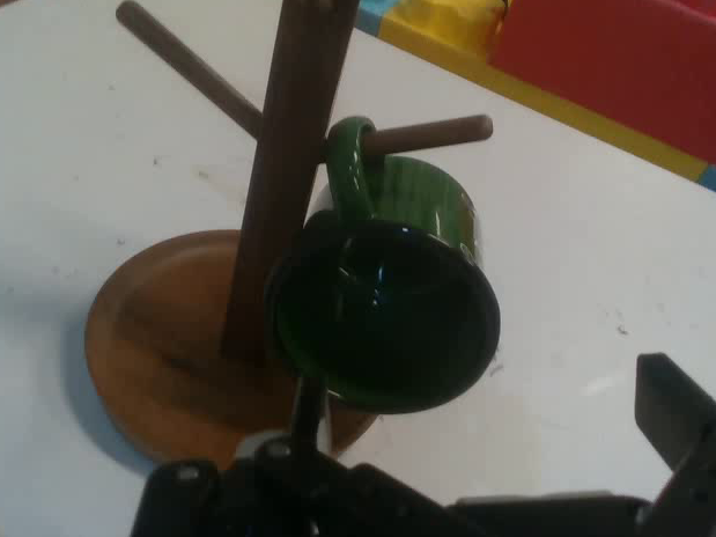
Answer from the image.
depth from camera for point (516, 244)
484 mm
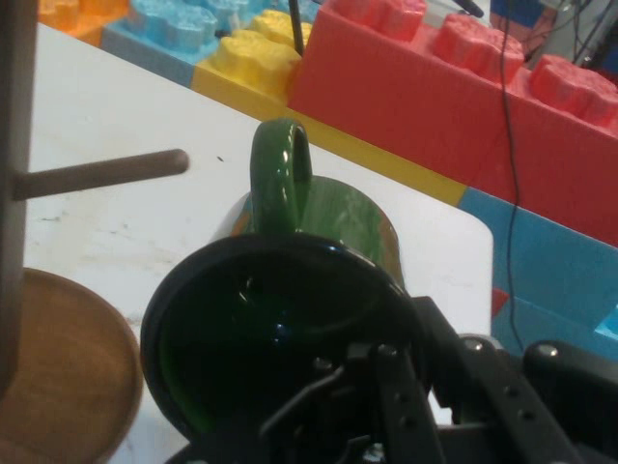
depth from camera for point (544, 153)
815 mm
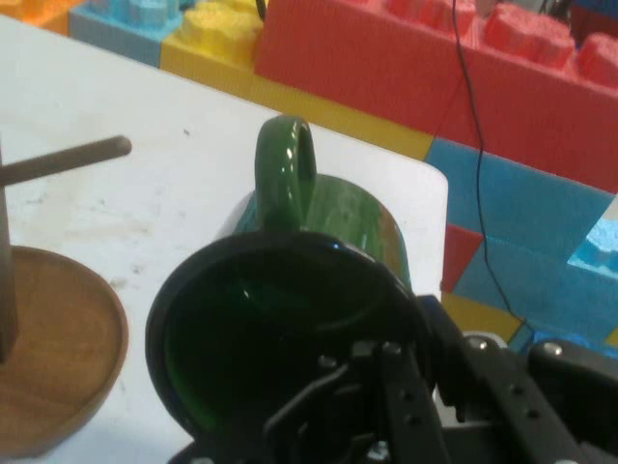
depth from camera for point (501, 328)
1081 mm
